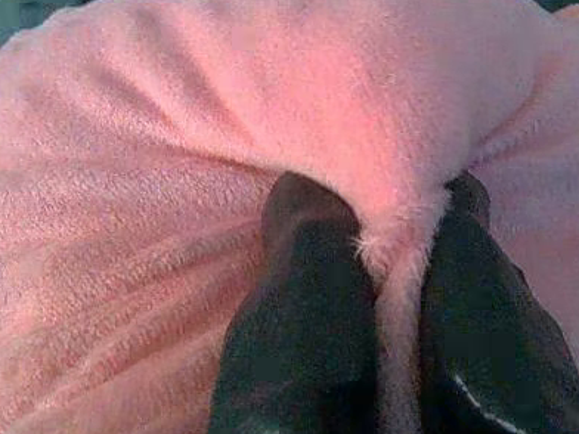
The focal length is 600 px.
(1) What's the camera's distance to the spot at pixel (x=536, y=222)?
A) 55.9 centimetres
B) 32.1 centimetres
C) 10.5 centimetres
D) 18.4 centimetres
Solution: C) 10.5 centimetres
(2) What's the camera's distance to the spot at pixel (x=437, y=36)?
A) 4.4 centimetres
B) 13.3 centimetres
C) 6.4 centimetres
D) 9.2 centimetres
Solution: D) 9.2 centimetres
(3) What's the camera's distance to the spot at pixel (x=378, y=34)?
A) 17.7 centimetres
B) 24.9 centimetres
C) 12.6 centimetres
D) 9.0 centimetres
Solution: D) 9.0 centimetres
(4) What's the camera's distance to the spot at pixel (x=194, y=228)?
A) 10.5 centimetres
B) 14.8 centimetres
Solution: A) 10.5 centimetres
